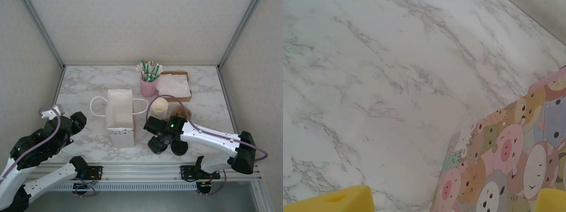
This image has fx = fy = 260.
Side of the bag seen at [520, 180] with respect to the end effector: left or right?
right
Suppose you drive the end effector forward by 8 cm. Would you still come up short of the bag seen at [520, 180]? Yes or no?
yes
